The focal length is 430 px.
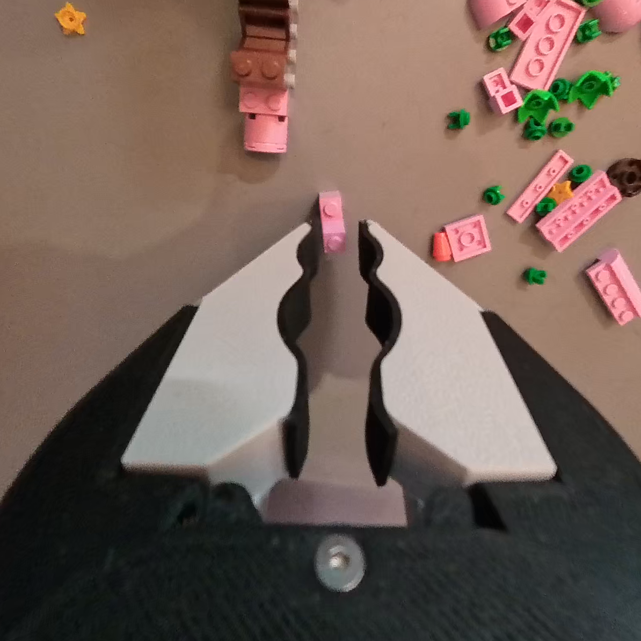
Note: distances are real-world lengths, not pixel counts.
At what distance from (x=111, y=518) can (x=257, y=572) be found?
0.023 metres

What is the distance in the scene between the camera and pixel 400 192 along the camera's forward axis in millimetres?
171

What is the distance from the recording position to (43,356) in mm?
202

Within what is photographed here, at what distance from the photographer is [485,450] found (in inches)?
2.69

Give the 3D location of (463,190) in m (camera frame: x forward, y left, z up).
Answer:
(0.170, -0.060, 0.055)

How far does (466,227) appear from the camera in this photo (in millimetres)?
174

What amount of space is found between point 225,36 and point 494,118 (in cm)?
10.7

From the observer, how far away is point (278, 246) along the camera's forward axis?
0.378 ft

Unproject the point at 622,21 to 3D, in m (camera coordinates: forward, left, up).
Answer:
(0.137, -0.110, 0.109)

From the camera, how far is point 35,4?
14.2 centimetres

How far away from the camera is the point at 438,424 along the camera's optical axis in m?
0.072

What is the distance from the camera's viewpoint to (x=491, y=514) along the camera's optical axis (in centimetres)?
6.4

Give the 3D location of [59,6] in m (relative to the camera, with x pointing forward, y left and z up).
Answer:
(0.142, 0.091, 0.111)

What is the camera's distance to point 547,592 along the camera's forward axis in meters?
0.051
